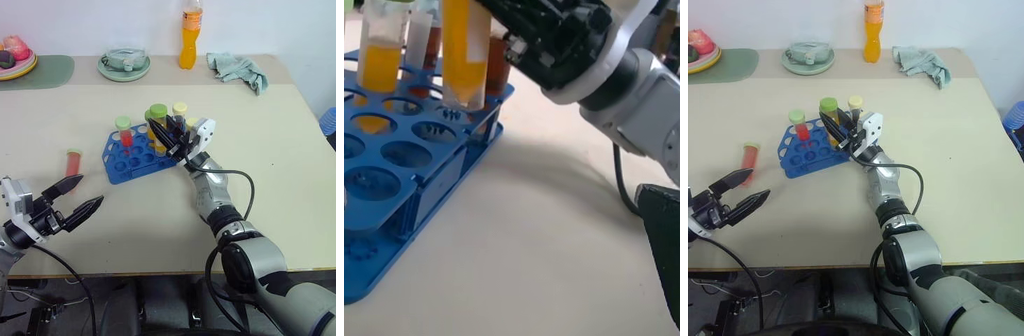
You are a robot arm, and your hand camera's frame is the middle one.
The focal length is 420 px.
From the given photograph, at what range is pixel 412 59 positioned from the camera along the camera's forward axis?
33.0 centimetres

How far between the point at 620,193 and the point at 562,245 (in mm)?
98

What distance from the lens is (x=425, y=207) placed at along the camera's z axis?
0.228 m

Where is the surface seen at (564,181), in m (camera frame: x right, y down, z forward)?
(0.040, 0.010, 0.336)

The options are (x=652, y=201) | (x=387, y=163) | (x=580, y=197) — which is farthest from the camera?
(x=580, y=197)

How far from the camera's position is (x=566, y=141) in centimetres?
40.3

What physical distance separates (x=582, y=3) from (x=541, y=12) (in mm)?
33

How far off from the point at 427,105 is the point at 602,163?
0.586 feet

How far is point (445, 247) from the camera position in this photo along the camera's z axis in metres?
0.230

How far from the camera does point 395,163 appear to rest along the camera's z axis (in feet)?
0.733

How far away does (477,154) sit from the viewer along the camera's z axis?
1.068ft

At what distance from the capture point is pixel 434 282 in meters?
0.205

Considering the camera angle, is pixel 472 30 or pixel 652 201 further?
pixel 472 30

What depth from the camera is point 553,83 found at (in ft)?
0.841

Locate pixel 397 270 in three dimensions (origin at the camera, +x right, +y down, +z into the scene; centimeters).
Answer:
(-5.7, 5.2, 20.4)

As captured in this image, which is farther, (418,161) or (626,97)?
(626,97)

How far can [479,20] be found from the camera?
0.758 ft

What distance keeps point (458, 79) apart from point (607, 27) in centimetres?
9.0

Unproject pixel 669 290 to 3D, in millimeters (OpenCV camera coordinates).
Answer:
(33, 26, 92)

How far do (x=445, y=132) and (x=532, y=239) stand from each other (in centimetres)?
8.5

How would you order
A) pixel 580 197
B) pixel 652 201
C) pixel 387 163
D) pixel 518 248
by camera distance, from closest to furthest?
1. pixel 652 201
2. pixel 387 163
3. pixel 518 248
4. pixel 580 197

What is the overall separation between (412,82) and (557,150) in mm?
144

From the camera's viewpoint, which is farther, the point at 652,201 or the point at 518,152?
the point at 518,152
